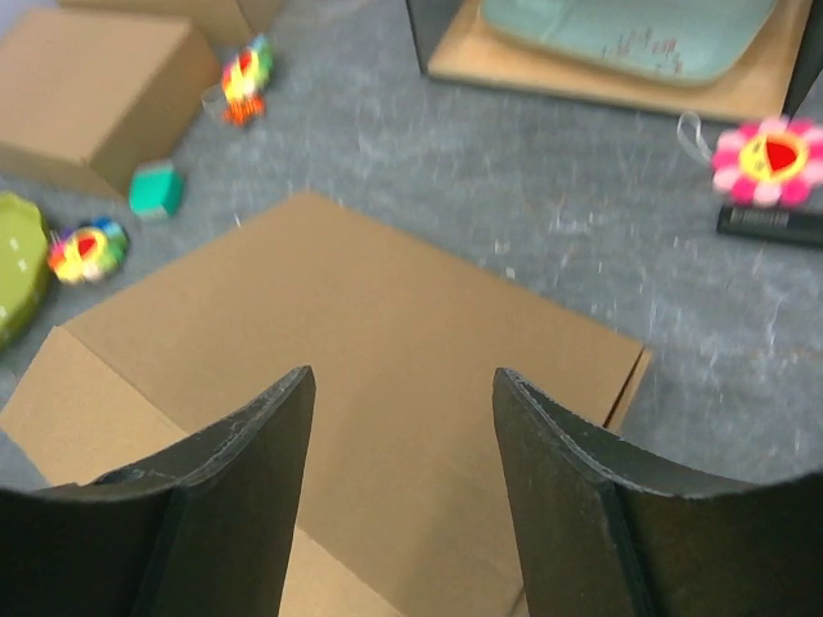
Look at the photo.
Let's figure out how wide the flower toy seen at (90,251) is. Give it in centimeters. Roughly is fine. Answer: That'd be about 7cm.
